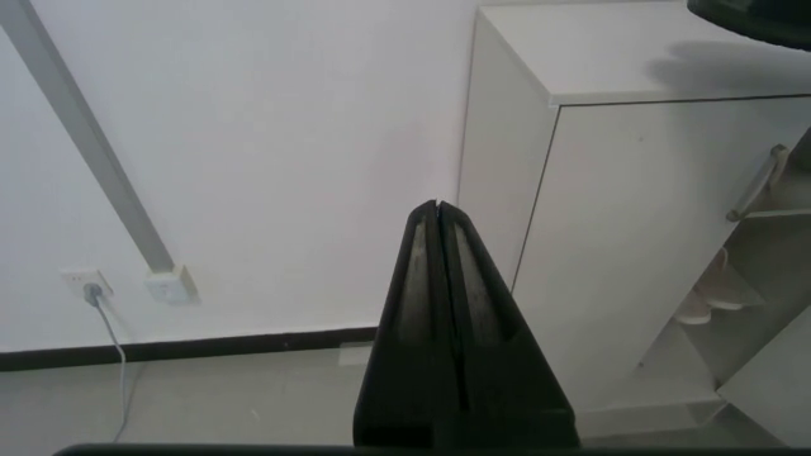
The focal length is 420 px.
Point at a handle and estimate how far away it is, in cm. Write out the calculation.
Pixel: (769, 172)
Edge pixels: (736, 221), (787, 148)
Size in the image = √((787 - 736)² + (221 - 148)²) = 89 px
Actual size ≈ 9.3 cm
Distance = focal length · actual size / size in the image = 420 · 9.3 / 89 = 43.9 cm
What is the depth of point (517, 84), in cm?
45.1
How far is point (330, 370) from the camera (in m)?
1.09
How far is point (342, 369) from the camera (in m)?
1.10
